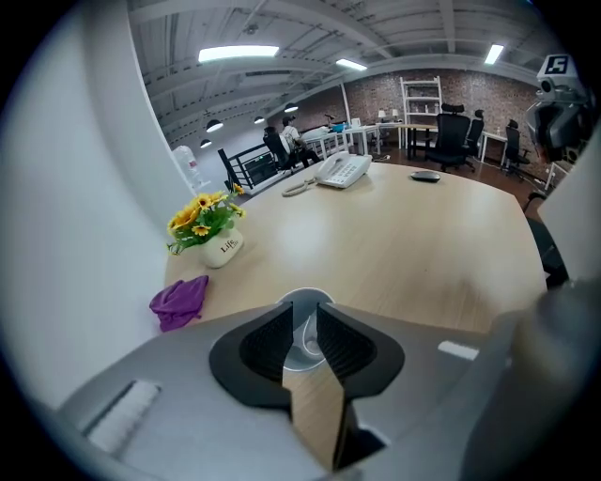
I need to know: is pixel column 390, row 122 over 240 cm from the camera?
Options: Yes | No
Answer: Yes
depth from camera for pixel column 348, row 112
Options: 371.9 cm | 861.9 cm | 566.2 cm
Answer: 371.9 cm
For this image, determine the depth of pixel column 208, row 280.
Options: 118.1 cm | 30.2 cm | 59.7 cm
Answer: 30.2 cm
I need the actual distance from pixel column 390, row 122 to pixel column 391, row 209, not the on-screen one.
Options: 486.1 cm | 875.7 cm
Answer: 486.1 cm
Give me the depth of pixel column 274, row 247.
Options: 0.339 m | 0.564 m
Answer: 0.339 m
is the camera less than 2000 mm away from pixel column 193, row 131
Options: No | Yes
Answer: No
